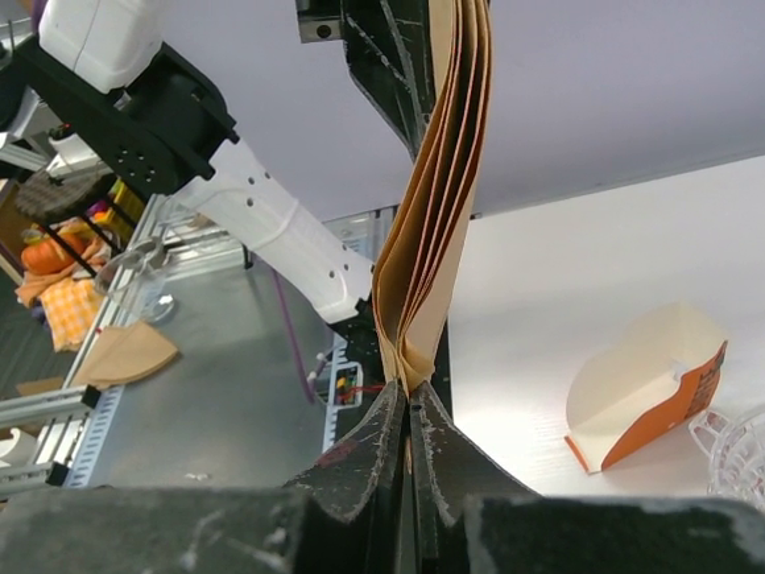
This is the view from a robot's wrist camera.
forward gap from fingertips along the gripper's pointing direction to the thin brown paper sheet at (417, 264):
1.1 cm.
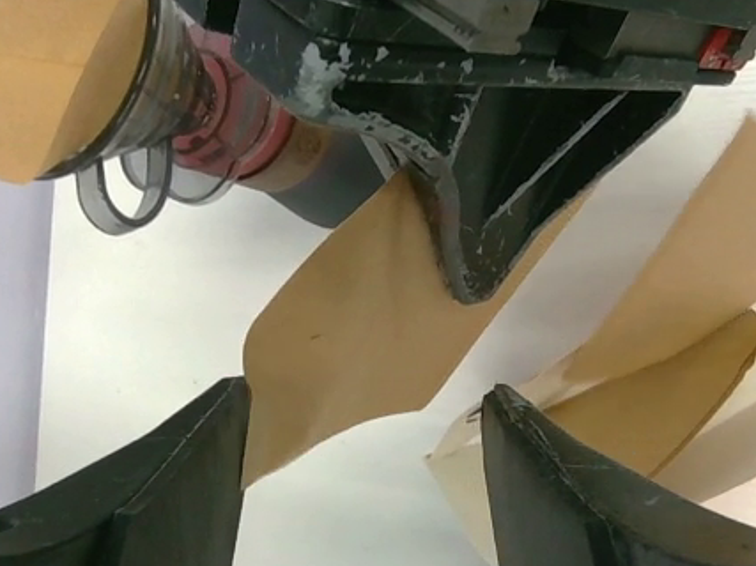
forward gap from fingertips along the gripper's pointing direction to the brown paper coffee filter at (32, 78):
13.3 cm.
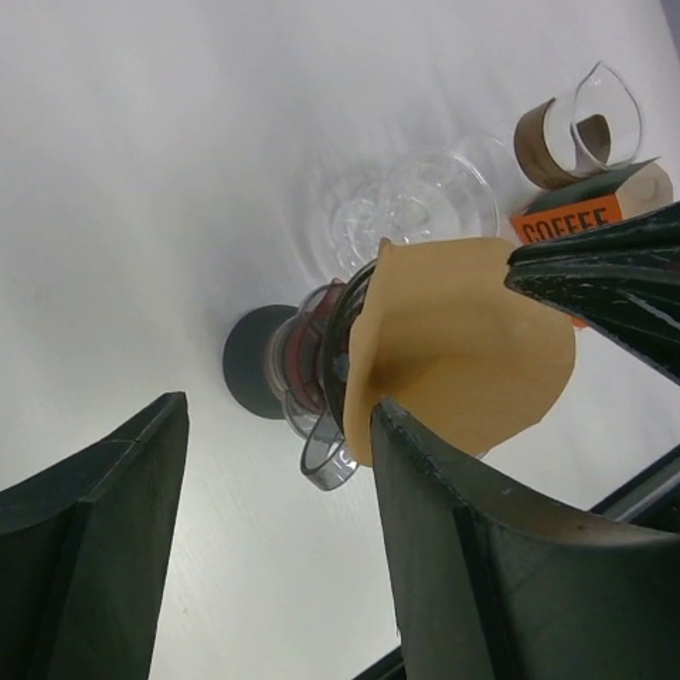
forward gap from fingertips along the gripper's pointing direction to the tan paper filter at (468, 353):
6.4 cm.
